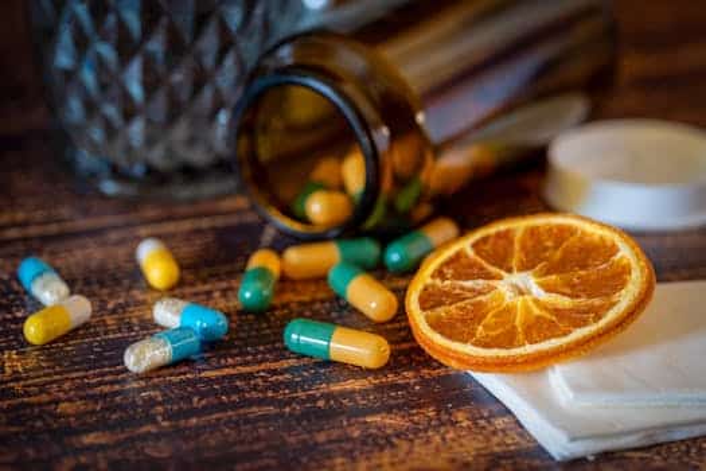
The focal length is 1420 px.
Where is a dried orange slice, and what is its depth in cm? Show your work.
Pixel: (527, 292)
Edges: (409, 319), (651, 265)
Span in pixels = sqrt((651 - 409)^2 + (319 - 265)^2) = 248 px
True span: about 4.7 cm
Distance = focal length * true span / span in pixels = 1420 * 4.7 / 248 = 26.9 cm
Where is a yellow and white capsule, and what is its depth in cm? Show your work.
Pixel: (57, 319)
Edges: (24, 337), (89, 303)
Span in pixels = sqrt((89 - 24)^2 + (337 - 303)^2) = 73 px
True span: about 1.4 cm
Distance = focal length * true span / span in pixels = 1420 * 1.4 / 73 = 27.2 cm
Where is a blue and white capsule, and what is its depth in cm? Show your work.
Pixel: (162, 350)
Edges: (124, 361), (199, 338)
Span in pixels = sqrt((199 - 124)^2 + (361 - 338)^2) = 78 px
True span: about 1.5 cm
Distance = focal length * true span / span in pixels = 1420 * 1.5 / 78 = 27.3 cm
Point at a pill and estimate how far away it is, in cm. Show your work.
Pixel: (336, 343)
Edges: (284, 331), (389, 354)
Span in pixels = sqrt((389 - 284)^2 + (354 - 331)^2) = 107 px
True span: about 2.1 cm
Distance = focal length * true span / span in pixels = 1420 * 2.1 / 107 = 27.9 cm
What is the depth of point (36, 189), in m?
0.347
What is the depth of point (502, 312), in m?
0.266
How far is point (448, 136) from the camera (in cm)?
30.8
